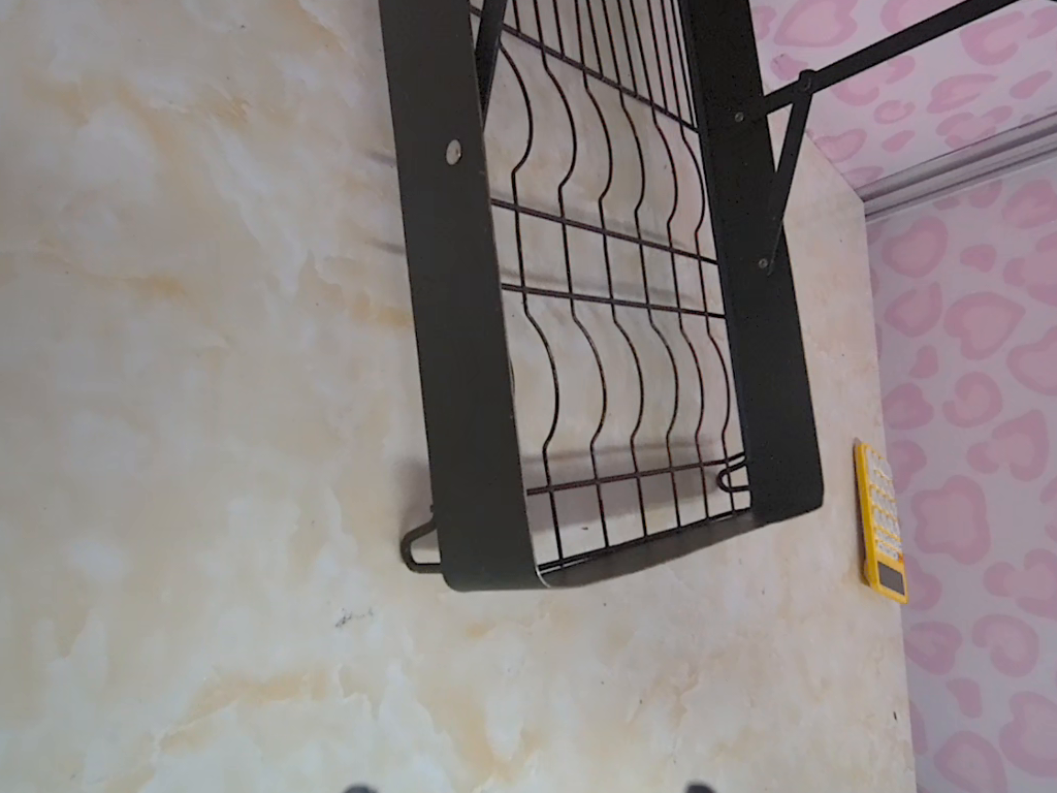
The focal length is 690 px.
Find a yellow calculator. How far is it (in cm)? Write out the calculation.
Position in the image: (884, 570)
Opposite edges: (870, 445), (886, 596)
Size in pixels = √((886 − 870)² + (596 − 445)²) = 152 px
Physical size ≈ 14.2 cm
Distance = focal length × physical size ÷ size in pixels = 690 × 14.2 ÷ 152 = 64.5 cm
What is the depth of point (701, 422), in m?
0.449
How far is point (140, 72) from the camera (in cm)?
23.9
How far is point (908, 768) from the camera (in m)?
0.682
